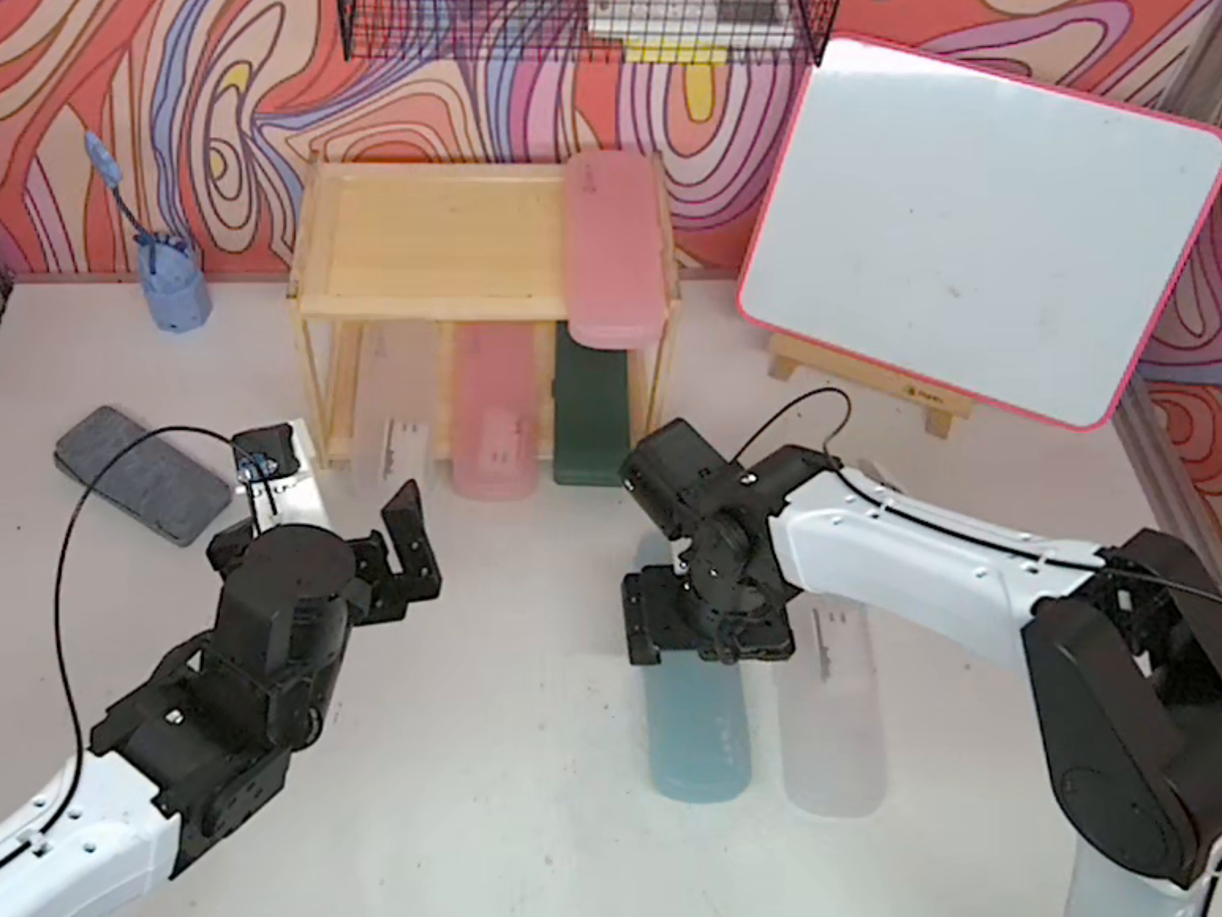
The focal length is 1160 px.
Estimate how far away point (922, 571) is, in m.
0.58
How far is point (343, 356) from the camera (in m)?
1.14
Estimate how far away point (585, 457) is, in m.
1.03
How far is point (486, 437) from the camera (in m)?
1.06
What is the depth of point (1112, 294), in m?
0.99
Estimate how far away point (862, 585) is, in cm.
62.9
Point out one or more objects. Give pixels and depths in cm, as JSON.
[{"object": "blue giraffe pen holder", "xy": [177, 293], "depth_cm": 114.7}]
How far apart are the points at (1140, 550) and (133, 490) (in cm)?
78.7
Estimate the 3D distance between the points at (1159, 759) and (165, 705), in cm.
46.5
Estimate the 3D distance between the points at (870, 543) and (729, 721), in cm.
31.7
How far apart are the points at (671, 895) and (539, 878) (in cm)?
9.6
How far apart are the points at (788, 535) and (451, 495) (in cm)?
43.6
